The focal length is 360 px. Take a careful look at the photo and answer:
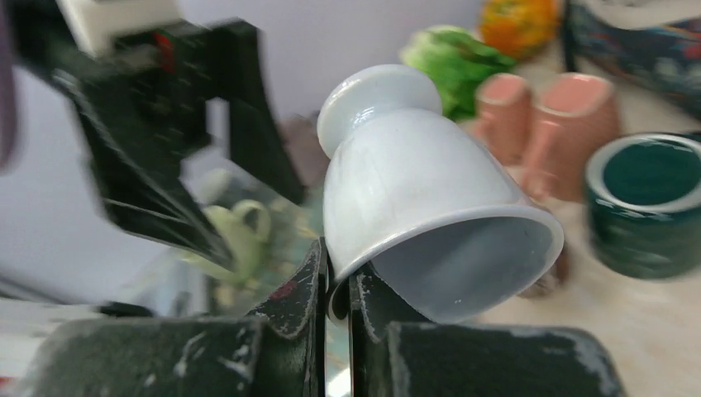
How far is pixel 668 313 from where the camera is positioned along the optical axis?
0.869 ft

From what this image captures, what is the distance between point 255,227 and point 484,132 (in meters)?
0.37

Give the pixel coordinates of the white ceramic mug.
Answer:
(413,190)

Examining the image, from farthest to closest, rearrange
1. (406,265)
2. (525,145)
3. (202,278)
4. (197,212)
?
(202,278) → (525,145) → (197,212) → (406,265)

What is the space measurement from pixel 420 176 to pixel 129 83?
5.86 inches

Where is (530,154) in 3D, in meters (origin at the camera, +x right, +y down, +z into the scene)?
(0.156, -0.041, 0.309)

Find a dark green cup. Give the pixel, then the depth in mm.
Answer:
[645,198], 240 mm

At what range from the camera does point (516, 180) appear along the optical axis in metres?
0.40

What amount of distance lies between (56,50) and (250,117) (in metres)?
0.11

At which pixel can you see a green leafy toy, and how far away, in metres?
[455, 58], 0.443 metres

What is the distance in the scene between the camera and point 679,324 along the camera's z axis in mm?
258

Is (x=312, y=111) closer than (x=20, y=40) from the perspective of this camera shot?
No

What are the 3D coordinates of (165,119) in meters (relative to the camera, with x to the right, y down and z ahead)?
(-0.111, -0.049, 0.213)

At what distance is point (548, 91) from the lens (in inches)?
12.33

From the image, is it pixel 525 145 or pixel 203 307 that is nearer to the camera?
pixel 525 145

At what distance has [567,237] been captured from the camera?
1.097ft

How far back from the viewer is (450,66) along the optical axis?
0.45 metres

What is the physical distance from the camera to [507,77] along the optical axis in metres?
0.37

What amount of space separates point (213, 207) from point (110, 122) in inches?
14.29

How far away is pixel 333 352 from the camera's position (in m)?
0.38
